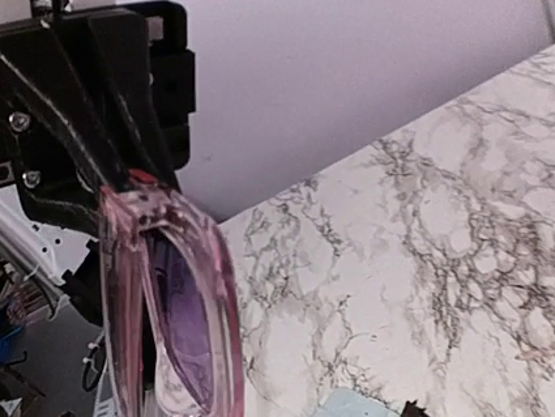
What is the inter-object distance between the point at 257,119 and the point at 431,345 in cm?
41.9

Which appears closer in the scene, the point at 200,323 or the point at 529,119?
the point at 200,323

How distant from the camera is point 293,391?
40.7 centimetres

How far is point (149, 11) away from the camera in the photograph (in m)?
0.157

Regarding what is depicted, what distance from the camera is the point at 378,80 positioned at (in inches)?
25.63

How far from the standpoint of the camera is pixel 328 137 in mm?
693

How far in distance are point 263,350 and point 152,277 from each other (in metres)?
0.400

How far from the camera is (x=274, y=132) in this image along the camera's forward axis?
67.7 cm

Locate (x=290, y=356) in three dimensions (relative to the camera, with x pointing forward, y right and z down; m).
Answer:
(0.441, 0.015, 0.149)

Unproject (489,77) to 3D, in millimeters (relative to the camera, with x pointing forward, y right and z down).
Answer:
(669, 351, -212)

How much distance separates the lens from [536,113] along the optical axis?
0.512m

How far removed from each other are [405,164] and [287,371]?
12.07 inches

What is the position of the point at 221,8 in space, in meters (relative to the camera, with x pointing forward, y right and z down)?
(0.567, -0.072, -0.270)

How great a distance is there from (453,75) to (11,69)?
26.70 inches

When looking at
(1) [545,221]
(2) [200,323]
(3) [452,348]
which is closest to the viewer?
(2) [200,323]

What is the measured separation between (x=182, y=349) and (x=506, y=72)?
67.7cm

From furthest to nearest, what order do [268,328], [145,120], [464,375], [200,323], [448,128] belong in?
[448,128]
[268,328]
[464,375]
[145,120]
[200,323]

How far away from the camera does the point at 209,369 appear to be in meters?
0.085

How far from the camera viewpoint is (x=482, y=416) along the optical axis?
300 millimetres

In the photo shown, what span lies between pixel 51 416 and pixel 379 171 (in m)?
0.567

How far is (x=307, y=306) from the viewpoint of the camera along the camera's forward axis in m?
0.479

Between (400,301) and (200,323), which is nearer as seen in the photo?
(200,323)

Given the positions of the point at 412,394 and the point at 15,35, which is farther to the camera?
the point at 412,394
